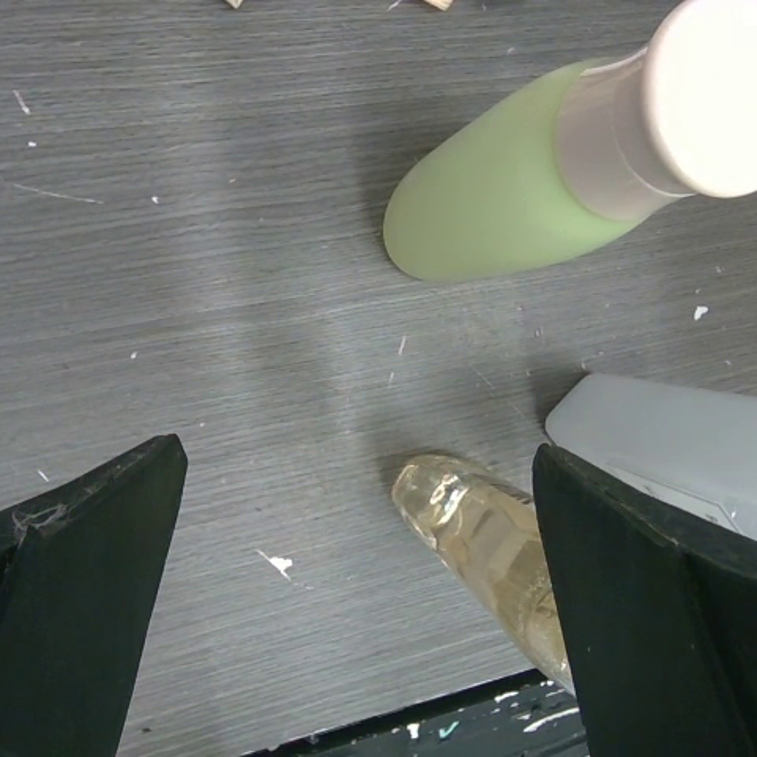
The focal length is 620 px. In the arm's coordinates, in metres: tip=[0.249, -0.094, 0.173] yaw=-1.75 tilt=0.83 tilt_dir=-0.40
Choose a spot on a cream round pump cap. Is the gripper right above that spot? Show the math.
Cream round pump cap: at (732, 78)
Going straight down, the gripper lands at: (283, 390)
Error right in the image ≈ 0.085 m
Error up in the image ≈ 0.090 m
Image right, in the arm's axes = (cos(yaw), sin(yaw)) = (cos(-1.75), sin(-1.75)) = (-0.178, -0.984)
Image up, in the arm's axes = (-sin(yaw), cos(yaw)) = (0.984, -0.178)
Move = error right × image right + error up × image up = 0.085 × (-0.178, -0.984) + 0.090 × (0.984, -0.178) = (0.073, -0.100) m
Target = tip + move = (0.249, -0.094) + (0.073, -0.100) = (0.322, -0.194) m
Length of the move = √(0.073² + (-0.100)²) = 0.124 m
Lined up (within 0.02 m)? 0.124 ≥ 0.02, so no
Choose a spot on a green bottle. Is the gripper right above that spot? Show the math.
Green bottle: at (598, 142)
Going straight down, the gripper lands at: (283, 390)
Error right in the image ≈ 0.065 m
Error up in the image ≈ 0.080 m
Image right, in the arm's axes = (cos(yaw), sin(yaw)) = (cos(-1.75), sin(-1.75)) = (-0.178, -0.984)
Image up, in the arm's axes = (-sin(yaw), cos(yaw)) = (0.984, -0.178)
Move = error right × image right + error up × image up = 0.065 × (-0.178, -0.984) + 0.080 × (0.984, -0.178) = (0.067, -0.078) m
Target = tip + move = (0.249, -0.094) + (0.067, -0.078) = (0.316, -0.172) m
Length of the move = √(0.067² + (-0.078)²) = 0.103 m
Lined up (within 0.02 m)? 0.103 ≥ 0.02, so no
